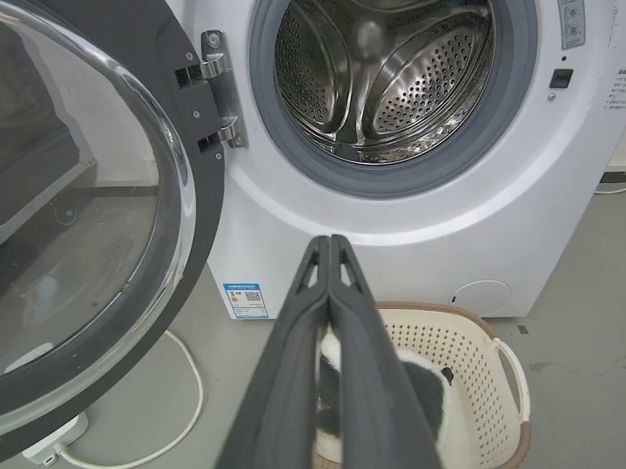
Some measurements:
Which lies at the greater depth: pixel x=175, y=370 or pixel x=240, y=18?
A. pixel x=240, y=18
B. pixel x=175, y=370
B.
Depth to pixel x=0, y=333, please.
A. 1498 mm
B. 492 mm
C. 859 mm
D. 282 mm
D.
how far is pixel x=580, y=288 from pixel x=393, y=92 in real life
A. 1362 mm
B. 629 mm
B.
